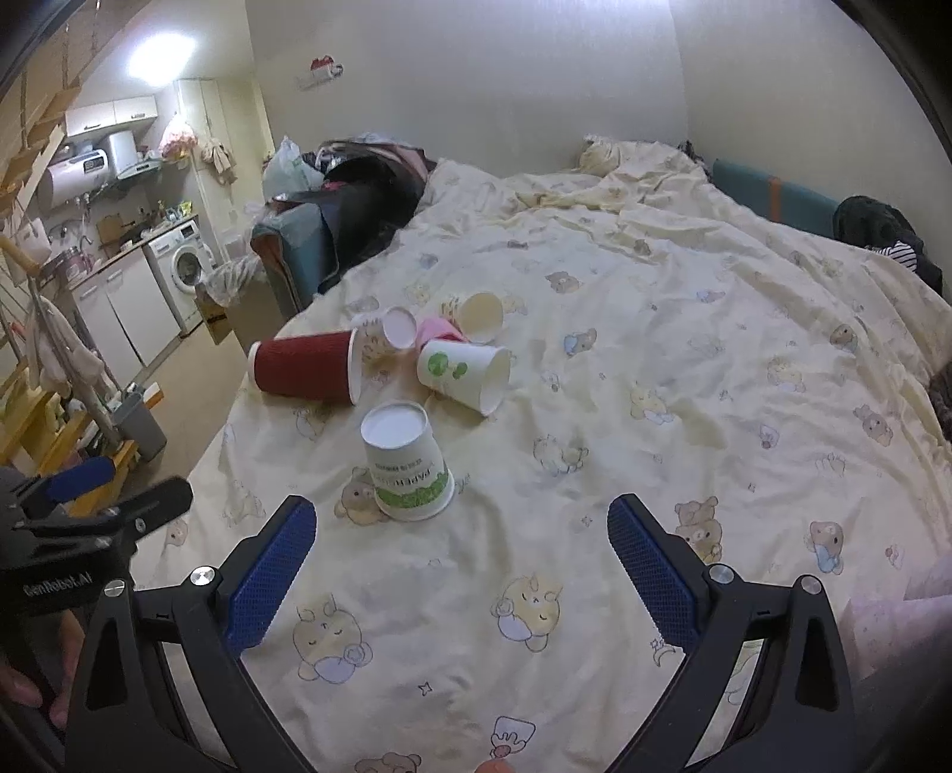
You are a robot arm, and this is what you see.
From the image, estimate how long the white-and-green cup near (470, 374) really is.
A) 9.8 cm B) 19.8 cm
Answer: A) 9.8 cm
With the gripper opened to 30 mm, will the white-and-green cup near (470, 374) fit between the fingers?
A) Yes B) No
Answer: B) No
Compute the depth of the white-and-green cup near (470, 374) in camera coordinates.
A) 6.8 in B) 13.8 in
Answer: B) 13.8 in
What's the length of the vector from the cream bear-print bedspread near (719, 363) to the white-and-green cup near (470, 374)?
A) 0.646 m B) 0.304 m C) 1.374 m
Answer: B) 0.304 m
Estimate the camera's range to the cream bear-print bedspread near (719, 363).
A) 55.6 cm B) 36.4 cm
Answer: B) 36.4 cm
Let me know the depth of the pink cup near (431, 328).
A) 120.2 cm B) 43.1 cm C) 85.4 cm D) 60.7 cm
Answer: B) 43.1 cm
